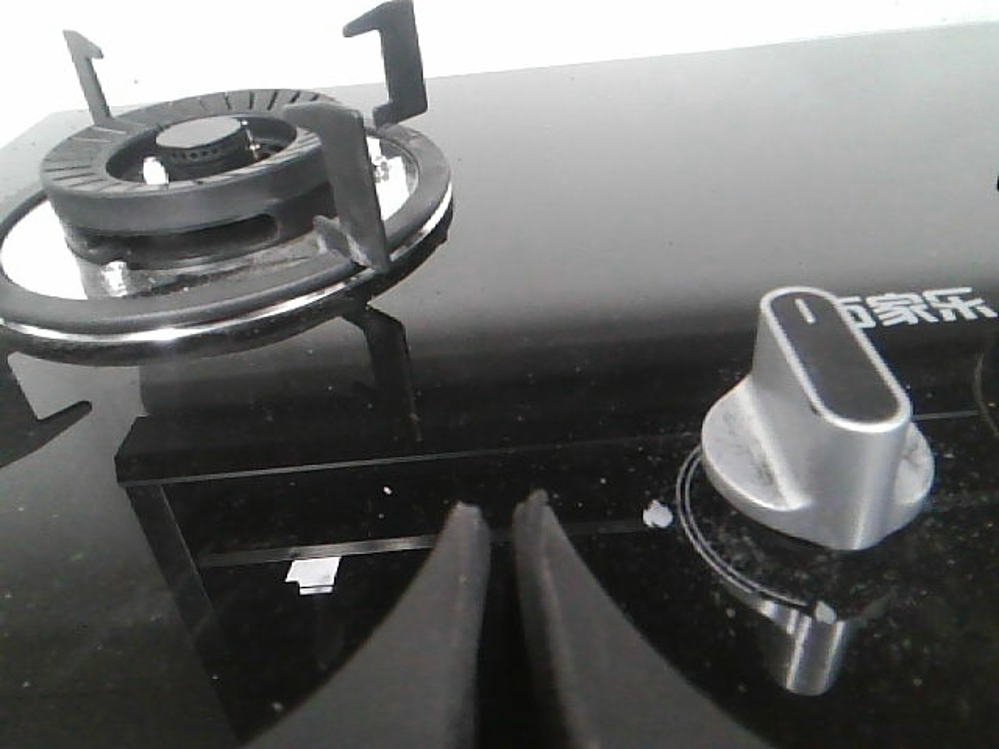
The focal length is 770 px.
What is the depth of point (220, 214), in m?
0.28
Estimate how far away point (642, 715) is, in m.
0.07
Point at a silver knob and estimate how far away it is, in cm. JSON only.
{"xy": [818, 423], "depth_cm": 12.6}
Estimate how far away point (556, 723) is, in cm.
6.5
